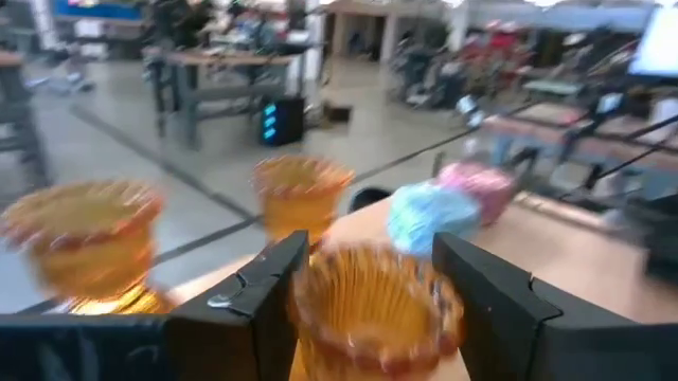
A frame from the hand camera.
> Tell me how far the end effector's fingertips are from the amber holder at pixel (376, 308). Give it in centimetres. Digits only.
2.0
